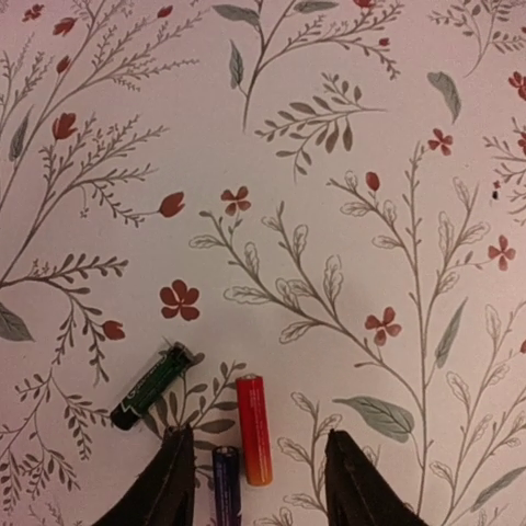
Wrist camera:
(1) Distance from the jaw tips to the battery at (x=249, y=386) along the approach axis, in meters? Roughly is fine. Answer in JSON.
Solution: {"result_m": 0.03}
